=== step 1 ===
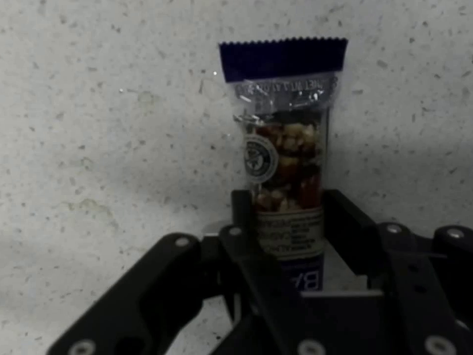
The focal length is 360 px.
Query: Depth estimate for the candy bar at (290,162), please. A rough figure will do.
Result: 143 mm.
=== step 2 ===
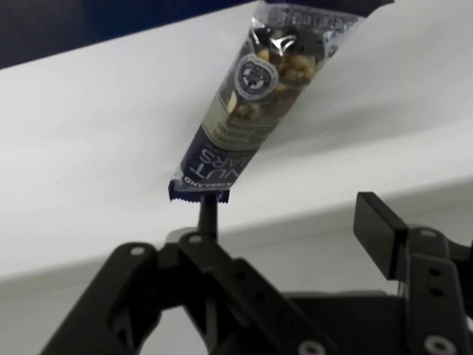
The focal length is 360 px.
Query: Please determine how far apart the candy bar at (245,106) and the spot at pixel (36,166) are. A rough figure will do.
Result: 124 mm.
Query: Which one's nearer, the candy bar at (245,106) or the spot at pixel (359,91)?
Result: The candy bar at (245,106).
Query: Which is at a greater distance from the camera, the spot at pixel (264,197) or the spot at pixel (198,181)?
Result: The spot at pixel (264,197).
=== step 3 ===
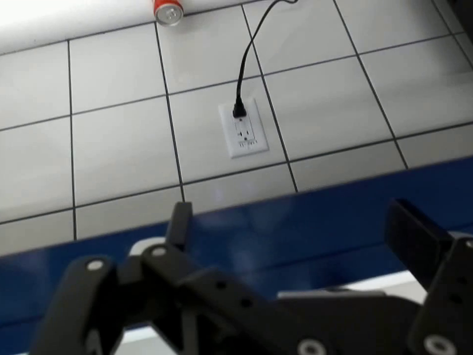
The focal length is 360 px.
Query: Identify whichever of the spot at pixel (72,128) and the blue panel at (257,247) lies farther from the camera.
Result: The spot at pixel (72,128).
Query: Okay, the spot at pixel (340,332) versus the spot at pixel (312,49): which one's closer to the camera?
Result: The spot at pixel (340,332).
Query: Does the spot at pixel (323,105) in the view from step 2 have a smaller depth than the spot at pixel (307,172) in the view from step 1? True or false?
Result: False.
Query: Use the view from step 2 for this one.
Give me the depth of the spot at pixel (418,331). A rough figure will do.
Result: 74 mm.
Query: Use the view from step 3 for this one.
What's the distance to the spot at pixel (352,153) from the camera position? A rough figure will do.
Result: 670 mm.
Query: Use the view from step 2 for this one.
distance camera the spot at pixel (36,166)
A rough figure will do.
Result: 198 mm.
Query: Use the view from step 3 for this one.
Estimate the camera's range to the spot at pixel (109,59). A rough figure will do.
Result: 784 mm.
